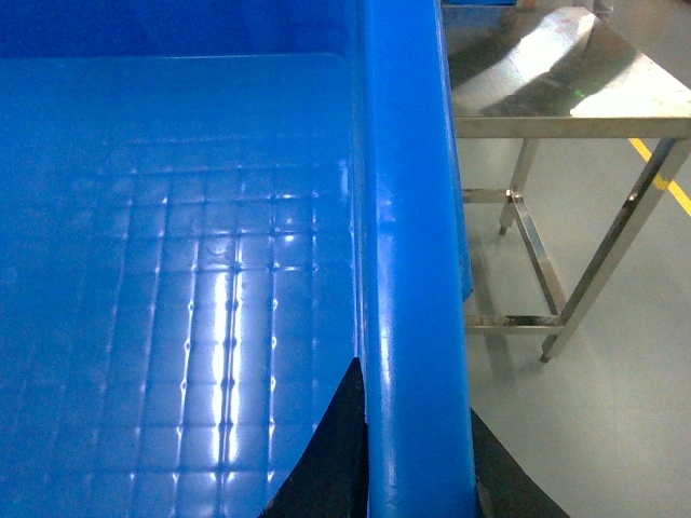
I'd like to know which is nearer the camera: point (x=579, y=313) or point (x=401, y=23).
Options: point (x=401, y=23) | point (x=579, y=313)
point (x=401, y=23)
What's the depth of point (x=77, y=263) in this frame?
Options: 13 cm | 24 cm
24 cm
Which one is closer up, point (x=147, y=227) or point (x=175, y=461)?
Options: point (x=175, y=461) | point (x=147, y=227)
point (x=175, y=461)
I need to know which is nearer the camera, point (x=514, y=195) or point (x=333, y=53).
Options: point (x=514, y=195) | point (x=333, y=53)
point (x=333, y=53)
